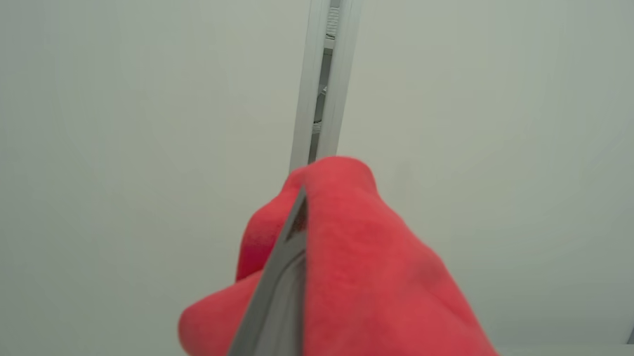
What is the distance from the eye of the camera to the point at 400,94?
1.981 feet

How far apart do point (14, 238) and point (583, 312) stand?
118.6 cm

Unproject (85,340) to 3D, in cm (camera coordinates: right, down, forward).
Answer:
(-43.1, 30.3, 64.2)

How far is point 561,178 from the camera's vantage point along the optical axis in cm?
69.7

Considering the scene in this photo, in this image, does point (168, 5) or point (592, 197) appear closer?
point (168, 5)

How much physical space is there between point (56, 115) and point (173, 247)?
0.286 meters

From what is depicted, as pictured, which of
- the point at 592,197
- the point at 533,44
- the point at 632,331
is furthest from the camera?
the point at 632,331

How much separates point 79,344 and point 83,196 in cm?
29.5

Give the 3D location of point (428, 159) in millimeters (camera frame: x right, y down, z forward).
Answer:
(211, -35, 646)

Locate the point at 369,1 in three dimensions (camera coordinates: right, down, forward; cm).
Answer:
(8.8, -29.1, 55.2)

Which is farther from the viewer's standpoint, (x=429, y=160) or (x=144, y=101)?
(x=429, y=160)

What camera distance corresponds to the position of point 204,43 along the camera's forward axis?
53.6 cm

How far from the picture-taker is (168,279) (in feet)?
2.082

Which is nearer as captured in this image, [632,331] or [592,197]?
[592,197]

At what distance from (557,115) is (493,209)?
0.720 ft

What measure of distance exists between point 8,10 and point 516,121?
864 millimetres

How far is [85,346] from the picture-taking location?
64.5 centimetres

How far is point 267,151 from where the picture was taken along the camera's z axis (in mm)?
601

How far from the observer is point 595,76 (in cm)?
64.2

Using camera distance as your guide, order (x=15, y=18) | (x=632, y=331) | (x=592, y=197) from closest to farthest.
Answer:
(x=15, y=18)
(x=592, y=197)
(x=632, y=331)

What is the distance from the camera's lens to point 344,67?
580 millimetres

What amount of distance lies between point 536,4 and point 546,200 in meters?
0.384

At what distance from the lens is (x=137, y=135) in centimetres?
55.7
